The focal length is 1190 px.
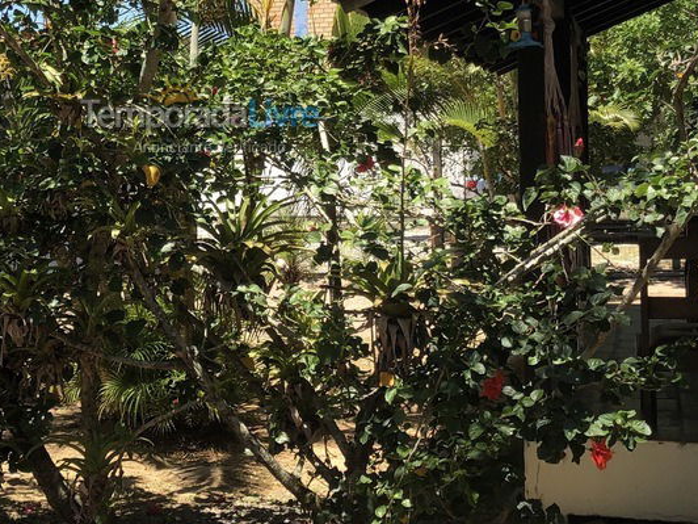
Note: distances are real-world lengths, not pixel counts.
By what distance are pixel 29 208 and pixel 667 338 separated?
338 centimetres

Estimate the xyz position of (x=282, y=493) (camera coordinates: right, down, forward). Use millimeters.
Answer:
(-402, 1361, 7158)

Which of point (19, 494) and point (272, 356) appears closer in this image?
point (272, 356)

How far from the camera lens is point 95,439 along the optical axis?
5.30m

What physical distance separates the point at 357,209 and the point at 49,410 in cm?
194

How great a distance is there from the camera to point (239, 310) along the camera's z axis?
4.81 m

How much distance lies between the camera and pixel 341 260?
4.70 m

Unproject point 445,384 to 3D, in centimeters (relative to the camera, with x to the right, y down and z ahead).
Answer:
(33, 43, 432)

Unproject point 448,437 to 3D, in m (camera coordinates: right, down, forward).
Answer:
(0.35, 0.63, 4.43)

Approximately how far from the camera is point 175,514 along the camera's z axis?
6.60m

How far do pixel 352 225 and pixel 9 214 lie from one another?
1552 mm

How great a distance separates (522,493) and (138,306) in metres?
2.23

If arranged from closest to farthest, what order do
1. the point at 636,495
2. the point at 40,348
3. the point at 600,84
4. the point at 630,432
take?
the point at 630,432
the point at 40,348
the point at 636,495
the point at 600,84

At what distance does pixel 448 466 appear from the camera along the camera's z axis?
176 inches

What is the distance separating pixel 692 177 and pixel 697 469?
7.24 feet

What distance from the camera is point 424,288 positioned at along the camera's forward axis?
450 centimetres

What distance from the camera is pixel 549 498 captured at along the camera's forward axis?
6.26 meters

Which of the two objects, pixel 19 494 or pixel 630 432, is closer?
pixel 630 432

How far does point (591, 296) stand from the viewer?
4.45 m

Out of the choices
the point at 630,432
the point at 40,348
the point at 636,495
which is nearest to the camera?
the point at 630,432

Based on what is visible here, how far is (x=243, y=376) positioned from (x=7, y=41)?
1.65 meters

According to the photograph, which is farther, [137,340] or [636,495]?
[636,495]

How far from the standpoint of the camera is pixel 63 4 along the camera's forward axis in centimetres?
454
